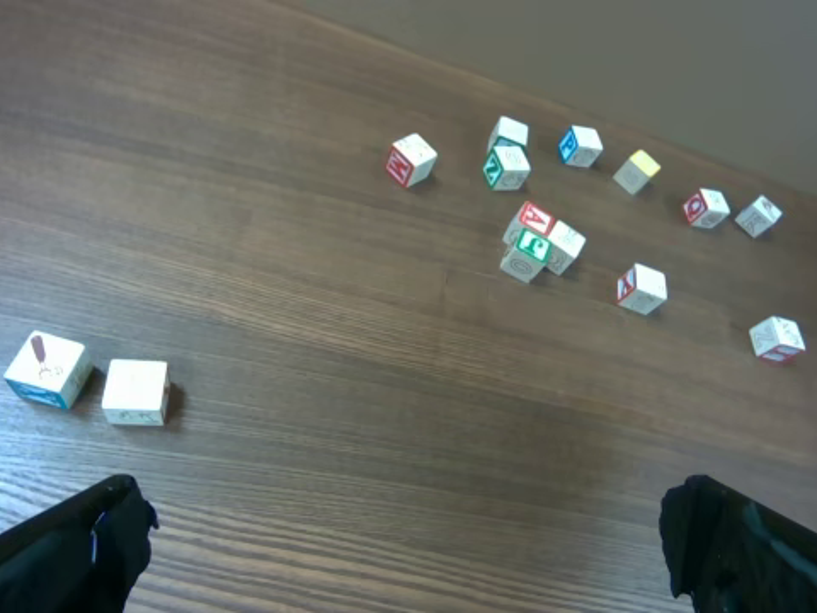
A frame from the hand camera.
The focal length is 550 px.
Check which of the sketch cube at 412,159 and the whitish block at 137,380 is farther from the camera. The sketch cube.
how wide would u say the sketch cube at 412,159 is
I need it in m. 0.041 m.
